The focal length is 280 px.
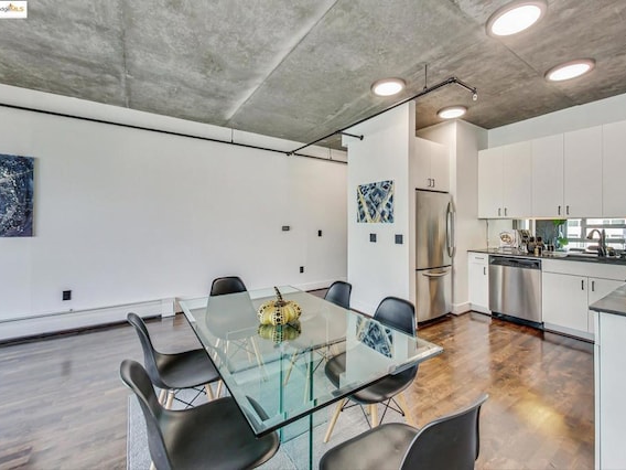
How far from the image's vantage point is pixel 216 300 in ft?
8.89

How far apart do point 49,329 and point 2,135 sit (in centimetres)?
233

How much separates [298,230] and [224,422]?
4.34m

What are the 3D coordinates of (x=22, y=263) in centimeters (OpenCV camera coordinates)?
(-343, 33, 348)

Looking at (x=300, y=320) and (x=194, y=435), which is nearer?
(x=194, y=435)

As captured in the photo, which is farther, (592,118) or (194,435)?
(592,118)

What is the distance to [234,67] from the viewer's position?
2881 millimetres

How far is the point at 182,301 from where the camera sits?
2591mm

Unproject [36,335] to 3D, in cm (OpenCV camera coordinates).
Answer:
(-327, 120, 349)

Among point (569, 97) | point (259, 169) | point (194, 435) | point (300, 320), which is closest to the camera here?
point (194, 435)

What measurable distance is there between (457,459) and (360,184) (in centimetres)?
376

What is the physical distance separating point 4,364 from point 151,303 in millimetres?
1485

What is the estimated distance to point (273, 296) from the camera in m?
2.97

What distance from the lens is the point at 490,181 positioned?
4.27 m

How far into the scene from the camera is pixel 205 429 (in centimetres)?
129

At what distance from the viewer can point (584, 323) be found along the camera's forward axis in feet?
10.1

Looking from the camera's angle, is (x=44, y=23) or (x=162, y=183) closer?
(x=44, y=23)

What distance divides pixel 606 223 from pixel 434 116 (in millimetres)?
2639

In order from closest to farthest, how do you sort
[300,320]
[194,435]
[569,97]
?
[194,435] < [300,320] < [569,97]

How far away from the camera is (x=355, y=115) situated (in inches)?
158

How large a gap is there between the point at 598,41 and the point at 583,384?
2.96 metres

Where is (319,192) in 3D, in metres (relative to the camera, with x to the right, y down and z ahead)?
(0.15, -0.88, 5.78)

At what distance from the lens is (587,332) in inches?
121
